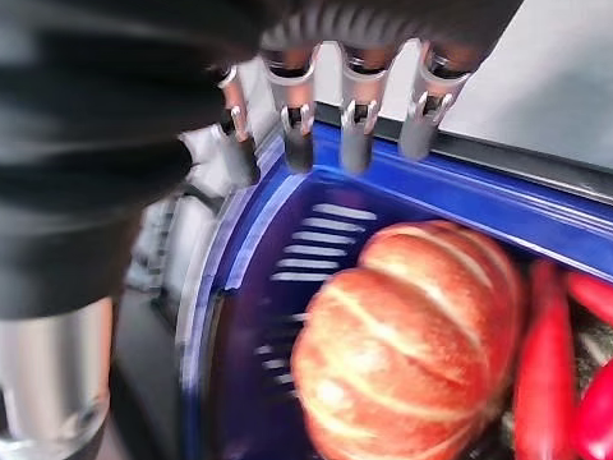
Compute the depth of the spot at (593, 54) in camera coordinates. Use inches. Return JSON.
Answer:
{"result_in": 20.6}
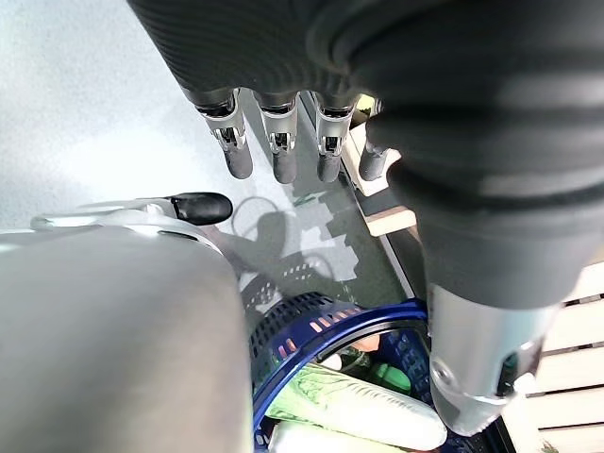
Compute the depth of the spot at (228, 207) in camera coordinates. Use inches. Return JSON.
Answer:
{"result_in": 22.7}
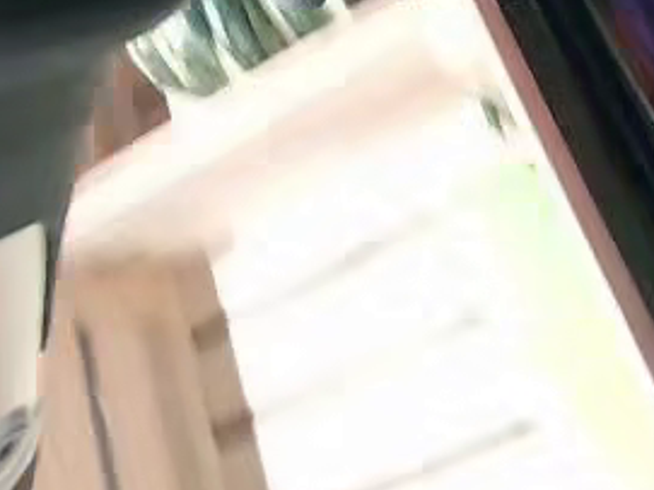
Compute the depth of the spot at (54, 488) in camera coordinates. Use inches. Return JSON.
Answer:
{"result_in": 20.0}
